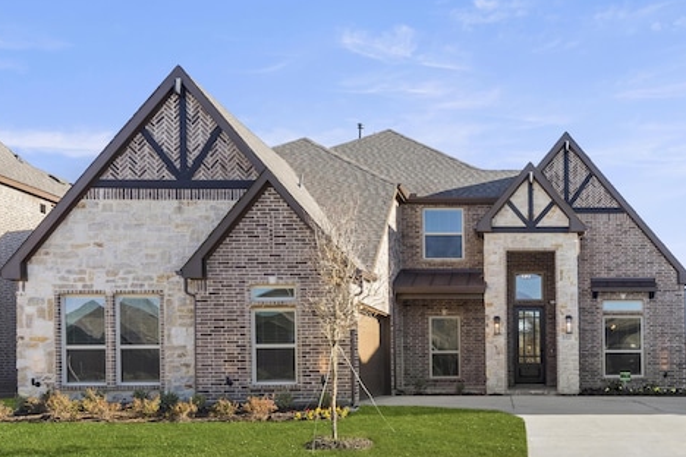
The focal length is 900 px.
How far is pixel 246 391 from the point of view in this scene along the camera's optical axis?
18699 mm

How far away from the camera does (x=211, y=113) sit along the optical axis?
19.7 metres

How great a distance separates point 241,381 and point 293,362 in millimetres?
1165

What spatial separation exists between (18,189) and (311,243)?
11.8 m

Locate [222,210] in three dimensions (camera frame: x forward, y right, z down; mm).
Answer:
(19687, -2651, -401)

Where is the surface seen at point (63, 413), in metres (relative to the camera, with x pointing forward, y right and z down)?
(17.61, -5.48, 3.64)

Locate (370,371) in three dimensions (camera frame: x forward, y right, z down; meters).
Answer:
(20.97, 0.64, 3.35)

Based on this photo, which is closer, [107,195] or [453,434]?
[453,434]

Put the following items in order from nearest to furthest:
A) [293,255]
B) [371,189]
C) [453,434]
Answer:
[453,434] → [293,255] → [371,189]

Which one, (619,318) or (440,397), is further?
(619,318)

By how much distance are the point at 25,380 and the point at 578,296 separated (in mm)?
14469

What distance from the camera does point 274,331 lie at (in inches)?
745

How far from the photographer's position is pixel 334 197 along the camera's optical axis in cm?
2394

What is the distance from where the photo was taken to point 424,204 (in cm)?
2577

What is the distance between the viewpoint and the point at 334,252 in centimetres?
1511

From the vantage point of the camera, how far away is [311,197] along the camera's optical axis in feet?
74.2

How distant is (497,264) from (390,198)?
10.9ft

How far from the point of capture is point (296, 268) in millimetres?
18790

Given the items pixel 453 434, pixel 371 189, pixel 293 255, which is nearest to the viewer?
pixel 453 434

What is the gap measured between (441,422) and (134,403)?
20.5ft

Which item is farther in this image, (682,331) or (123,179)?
(682,331)

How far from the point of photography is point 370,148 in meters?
29.3

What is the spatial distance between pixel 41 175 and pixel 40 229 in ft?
34.7
